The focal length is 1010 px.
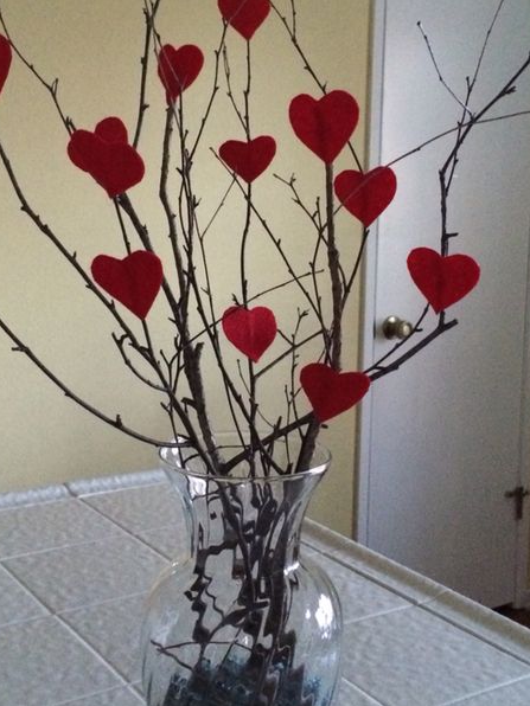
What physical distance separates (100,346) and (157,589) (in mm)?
1463

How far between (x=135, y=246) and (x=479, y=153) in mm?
1062

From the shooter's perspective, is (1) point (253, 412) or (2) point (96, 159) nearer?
(2) point (96, 159)

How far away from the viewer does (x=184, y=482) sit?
2.28 feet

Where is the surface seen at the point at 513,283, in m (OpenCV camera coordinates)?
(0.70, -0.20, 2.82)

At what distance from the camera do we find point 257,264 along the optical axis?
2334 mm

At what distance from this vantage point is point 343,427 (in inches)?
100

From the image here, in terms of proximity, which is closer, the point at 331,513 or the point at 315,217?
the point at 315,217

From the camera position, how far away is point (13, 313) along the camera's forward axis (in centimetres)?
204

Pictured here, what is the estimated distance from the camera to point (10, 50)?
660mm

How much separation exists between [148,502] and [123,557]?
0.66 feet

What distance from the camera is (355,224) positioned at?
8.21ft

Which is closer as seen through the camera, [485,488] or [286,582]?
[286,582]

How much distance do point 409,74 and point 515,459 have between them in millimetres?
1150

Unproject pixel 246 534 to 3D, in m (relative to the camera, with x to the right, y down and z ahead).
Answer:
(-0.01, 0.12, 0.70)

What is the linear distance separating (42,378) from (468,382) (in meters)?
1.23

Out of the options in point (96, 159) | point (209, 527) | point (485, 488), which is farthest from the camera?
point (485, 488)

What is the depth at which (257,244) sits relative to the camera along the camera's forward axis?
2.35 metres

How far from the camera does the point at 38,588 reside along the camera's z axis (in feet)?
3.71

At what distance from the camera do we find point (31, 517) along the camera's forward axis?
4.44 feet

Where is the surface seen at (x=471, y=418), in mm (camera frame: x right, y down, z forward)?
(574, 182, 2807)

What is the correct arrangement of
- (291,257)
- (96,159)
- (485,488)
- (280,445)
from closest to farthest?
(96,159)
(280,445)
(291,257)
(485,488)

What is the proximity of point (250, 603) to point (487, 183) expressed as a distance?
219 cm
